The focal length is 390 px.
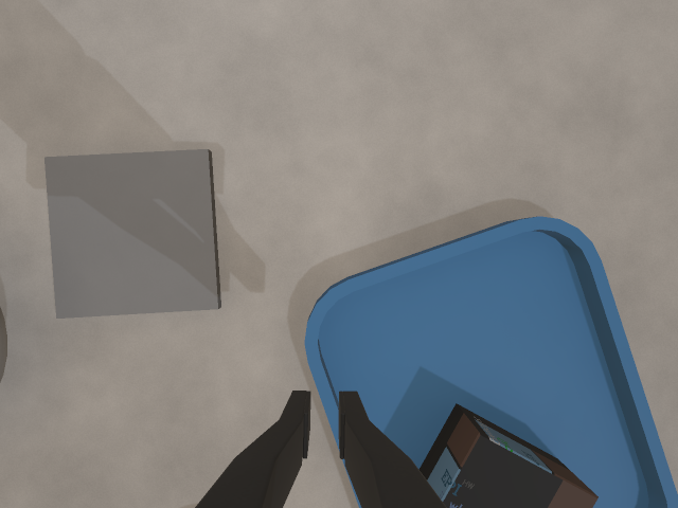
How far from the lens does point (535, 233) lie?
227 millimetres

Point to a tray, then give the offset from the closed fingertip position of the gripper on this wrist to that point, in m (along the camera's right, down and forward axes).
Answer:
(497,354), offset (0.098, -0.004, 0.072)

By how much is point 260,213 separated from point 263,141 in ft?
0.135

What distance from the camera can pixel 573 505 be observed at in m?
0.194

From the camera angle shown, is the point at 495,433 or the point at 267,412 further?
the point at 267,412

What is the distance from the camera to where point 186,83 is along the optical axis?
0.731 feet

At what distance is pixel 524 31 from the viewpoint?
8.93 inches

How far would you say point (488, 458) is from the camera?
19.2 cm

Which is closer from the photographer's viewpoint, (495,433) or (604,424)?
(495,433)

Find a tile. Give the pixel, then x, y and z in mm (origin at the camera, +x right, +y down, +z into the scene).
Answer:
(132, 233), at (-114, -11, 218)

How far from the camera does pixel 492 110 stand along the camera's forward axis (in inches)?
8.96

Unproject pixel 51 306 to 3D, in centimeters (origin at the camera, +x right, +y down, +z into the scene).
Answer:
(-16.4, 3.0, 22.4)

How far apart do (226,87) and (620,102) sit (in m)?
0.229

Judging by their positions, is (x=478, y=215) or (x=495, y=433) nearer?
(x=495, y=433)

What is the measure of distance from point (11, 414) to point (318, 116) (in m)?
0.246

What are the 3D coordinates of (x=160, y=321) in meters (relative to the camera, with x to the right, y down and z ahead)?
(-0.103, 0.039, 0.226)

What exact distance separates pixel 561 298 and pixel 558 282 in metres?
0.010

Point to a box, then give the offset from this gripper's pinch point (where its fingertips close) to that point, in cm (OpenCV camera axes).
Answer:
(497, 469), offset (8.3, 4.3, 3.6)

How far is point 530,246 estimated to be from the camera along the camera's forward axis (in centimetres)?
22.7

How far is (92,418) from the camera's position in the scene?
22.6 centimetres
